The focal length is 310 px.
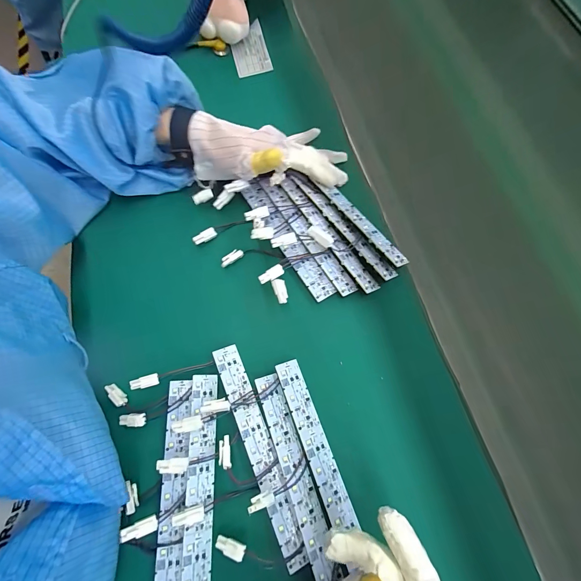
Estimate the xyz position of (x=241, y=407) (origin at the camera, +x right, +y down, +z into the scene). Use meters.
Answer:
(-0.046, 0.110, 0.292)

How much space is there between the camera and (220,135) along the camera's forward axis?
1.044 ft

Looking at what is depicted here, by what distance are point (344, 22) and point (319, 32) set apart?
0.045 meters

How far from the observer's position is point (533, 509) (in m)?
0.284

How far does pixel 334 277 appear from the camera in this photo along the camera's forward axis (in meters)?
0.326

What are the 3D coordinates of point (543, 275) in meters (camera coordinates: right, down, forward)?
(0.373, -0.022, 0.460)

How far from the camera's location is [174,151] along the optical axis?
332 millimetres

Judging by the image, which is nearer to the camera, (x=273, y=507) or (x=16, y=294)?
(x=16, y=294)

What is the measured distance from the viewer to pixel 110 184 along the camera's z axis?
1.121 feet

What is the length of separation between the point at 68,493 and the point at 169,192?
0.308 m

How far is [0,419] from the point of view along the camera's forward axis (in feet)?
0.545

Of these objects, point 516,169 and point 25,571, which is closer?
point 25,571

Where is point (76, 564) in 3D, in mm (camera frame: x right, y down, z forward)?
(-139, 178, 203)

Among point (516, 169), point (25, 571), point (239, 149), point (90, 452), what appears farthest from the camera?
point (516, 169)

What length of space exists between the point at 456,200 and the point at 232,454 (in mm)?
451

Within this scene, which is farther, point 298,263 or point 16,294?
point 298,263

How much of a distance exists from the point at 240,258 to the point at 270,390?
14.7 centimetres

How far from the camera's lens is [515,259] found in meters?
0.471

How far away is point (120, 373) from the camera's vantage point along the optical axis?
1.027ft

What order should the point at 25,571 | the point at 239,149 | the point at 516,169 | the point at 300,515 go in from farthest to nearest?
the point at 516,169
the point at 239,149
the point at 300,515
the point at 25,571

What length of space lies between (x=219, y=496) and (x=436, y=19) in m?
0.766

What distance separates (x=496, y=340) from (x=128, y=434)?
19.86 inches

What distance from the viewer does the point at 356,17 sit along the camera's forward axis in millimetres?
533
